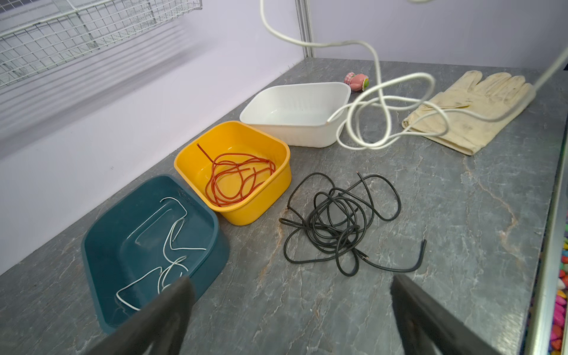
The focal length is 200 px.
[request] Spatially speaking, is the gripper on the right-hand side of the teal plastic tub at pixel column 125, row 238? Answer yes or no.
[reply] Yes.
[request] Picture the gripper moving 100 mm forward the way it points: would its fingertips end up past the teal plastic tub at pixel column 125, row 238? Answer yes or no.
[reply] No.
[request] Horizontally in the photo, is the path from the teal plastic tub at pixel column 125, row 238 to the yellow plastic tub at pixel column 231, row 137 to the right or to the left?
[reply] Right.
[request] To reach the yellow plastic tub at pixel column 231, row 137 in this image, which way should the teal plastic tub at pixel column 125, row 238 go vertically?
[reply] Up.
